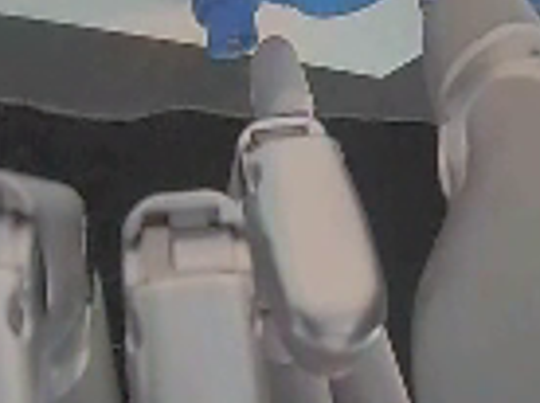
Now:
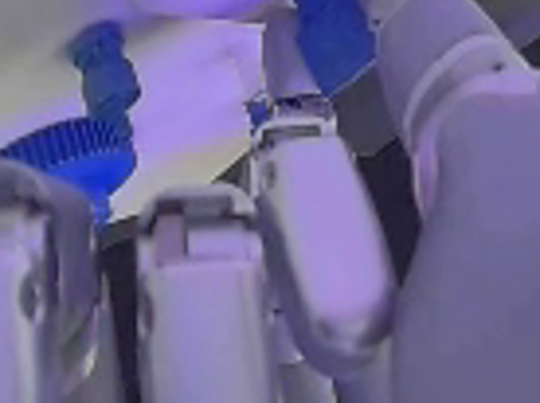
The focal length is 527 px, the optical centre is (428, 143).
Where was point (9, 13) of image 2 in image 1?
out of view
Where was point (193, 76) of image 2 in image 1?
out of view
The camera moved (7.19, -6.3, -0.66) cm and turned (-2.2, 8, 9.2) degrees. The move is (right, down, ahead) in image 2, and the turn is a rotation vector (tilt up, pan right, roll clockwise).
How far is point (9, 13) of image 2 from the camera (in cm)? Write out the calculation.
In image 1: out of view, so can't triangulate
Estimated depth ≈ 8.4 cm
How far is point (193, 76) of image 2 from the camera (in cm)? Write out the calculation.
In image 1: out of view, so can't triangulate
Estimated depth ≈ 17.0 cm
